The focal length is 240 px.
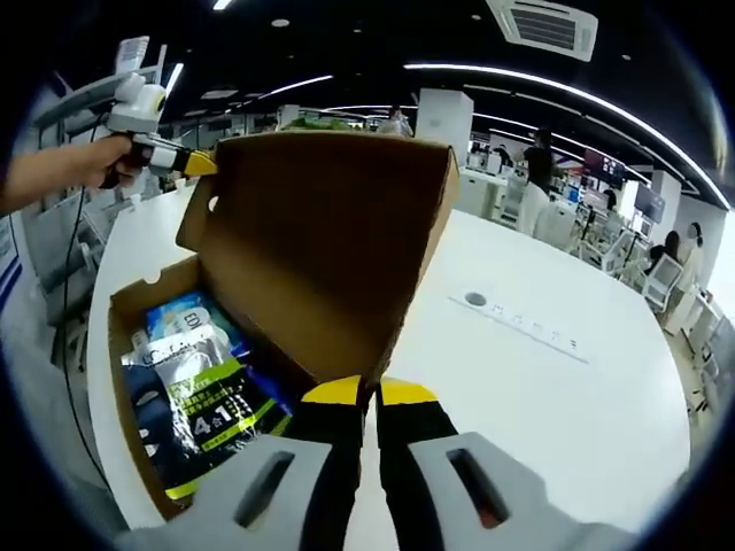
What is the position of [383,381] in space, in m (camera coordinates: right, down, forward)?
(0.007, 0.051, 0.104)

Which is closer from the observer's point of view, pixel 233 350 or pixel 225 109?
pixel 233 350

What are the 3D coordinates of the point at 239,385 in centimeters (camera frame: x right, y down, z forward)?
(-10.8, 9.5, 16.5)

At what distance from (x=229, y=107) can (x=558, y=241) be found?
295.17 inches

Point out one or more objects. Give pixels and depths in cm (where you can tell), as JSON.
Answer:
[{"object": "flat socket panel", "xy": [521, 321], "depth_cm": 35.1}, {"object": "white table", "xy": [551, 392], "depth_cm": 22.6}, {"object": "brown cardboard shoe box", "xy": [123, 344]}]

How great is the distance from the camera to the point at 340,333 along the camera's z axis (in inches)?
6.10

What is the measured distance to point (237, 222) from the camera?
0.762ft

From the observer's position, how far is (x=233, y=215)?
0.238 metres

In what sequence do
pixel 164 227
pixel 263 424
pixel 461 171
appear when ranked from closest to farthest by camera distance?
1. pixel 263 424
2. pixel 164 227
3. pixel 461 171

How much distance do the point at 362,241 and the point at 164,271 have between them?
279 millimetres

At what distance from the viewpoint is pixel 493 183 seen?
2592mm

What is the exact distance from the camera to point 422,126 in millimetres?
4787

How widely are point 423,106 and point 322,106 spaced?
284.1cm

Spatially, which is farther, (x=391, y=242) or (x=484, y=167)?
(x=484, y=167)

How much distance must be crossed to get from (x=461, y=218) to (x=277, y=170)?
0.750 m

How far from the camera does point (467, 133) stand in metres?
4.678

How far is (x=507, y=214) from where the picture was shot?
8.409 ft

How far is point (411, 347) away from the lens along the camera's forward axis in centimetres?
30.1
